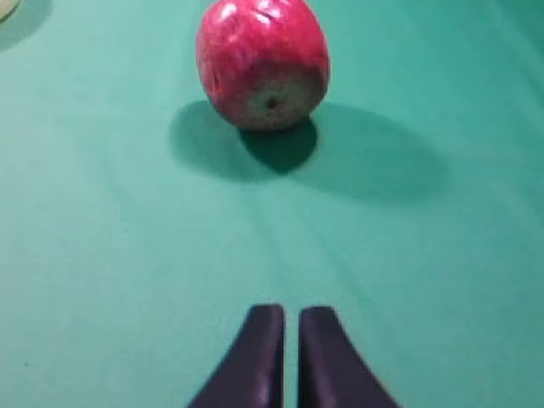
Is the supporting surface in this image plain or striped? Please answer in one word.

Plain

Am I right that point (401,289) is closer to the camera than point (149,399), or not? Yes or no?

no

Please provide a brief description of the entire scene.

A glossy magenta-red apple sits near the top of the view on a green surface and casts soft shadows around its base. Part of a pale, rounded object appears in the upper-left corner. Two dark gripper fingers extend into view from the bottom edge, and the area between them and the apple is clear.

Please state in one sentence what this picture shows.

The picture shows a shiny red apple resting on a green surface, with two dark gripper fingers visible at the bottom edge.

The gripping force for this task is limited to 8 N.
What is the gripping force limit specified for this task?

The gripping force limit is 8 N.

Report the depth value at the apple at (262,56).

35.2 centimetres

